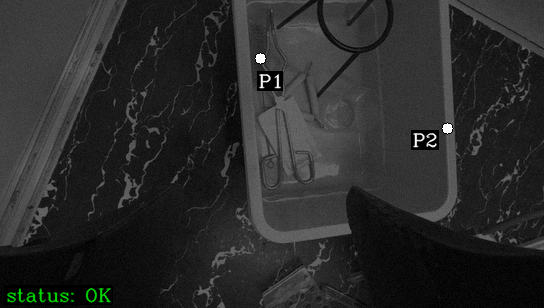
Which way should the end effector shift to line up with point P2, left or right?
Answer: Right
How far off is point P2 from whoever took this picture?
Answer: About 278 millimetres
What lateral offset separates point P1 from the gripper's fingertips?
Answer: 7 millimetres left
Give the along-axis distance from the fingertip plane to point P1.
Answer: About 258 millimetres
